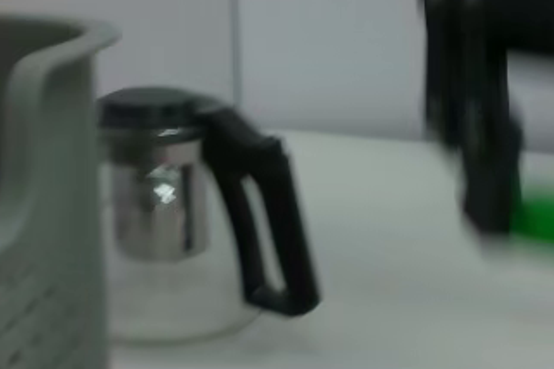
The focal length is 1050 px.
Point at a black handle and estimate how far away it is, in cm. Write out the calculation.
Pixel: (240, 152)
Edge pixels: (232, 108), (291, 316)
Apparent size = sqrt((291 - 232)^2 + (316 - 108)^2) = 216 px
True size ≈ 10.6 cm
Depth = focal length * true size / apparent size = 1050 * 10.6 / 216 = 51.5 cm
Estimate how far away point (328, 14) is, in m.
0.88
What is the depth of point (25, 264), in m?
0.26
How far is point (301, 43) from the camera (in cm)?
90.1
